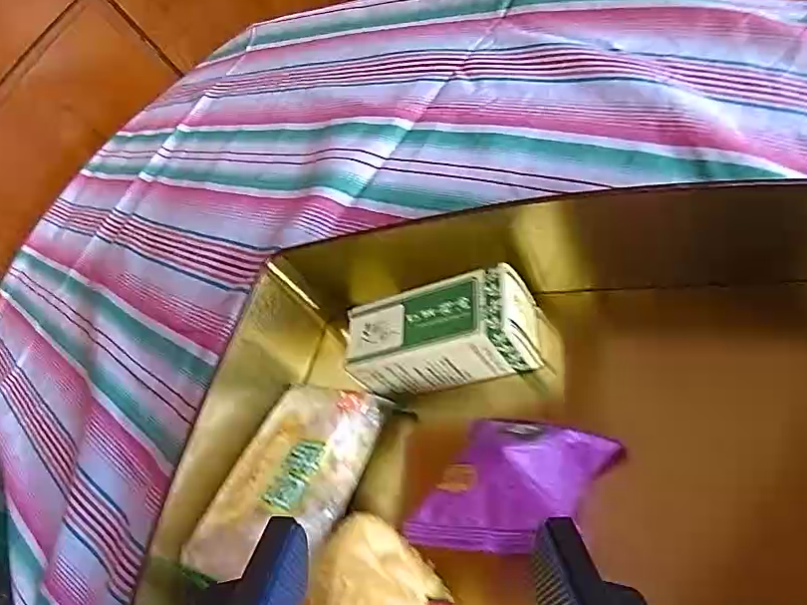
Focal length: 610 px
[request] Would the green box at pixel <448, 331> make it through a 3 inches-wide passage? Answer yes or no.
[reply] yes
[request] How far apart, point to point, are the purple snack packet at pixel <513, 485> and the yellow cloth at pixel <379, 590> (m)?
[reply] roughly 0.055 meters
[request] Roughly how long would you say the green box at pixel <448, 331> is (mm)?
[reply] roughly 76 millimeters
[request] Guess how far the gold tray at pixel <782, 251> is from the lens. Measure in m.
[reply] roughly 0.172 meters
